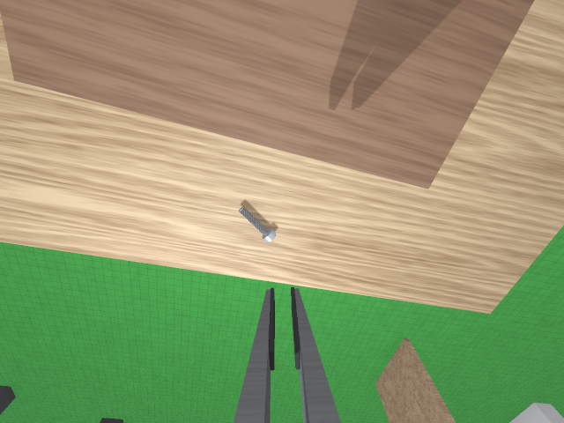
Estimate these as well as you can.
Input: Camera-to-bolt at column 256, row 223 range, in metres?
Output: The bolt at column 256, row 223 sits about 0.25 meters away.
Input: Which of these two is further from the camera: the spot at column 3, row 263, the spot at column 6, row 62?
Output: It would be the spot at column 3, row 263.
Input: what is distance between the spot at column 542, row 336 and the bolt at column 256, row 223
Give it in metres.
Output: Looks like 2.39 meters.
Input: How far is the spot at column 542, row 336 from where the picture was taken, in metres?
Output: Its depth is about 1.57 meters.
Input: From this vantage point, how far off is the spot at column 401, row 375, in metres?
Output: Roughly 1.51 meters.
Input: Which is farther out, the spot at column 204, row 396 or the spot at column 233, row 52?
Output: Probably the spot at column 204, row 396.
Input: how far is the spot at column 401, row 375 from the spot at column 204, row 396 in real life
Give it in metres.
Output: Straight line: 1.47 meters.
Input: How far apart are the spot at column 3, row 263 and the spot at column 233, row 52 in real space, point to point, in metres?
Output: Looks like 1.82 meters.
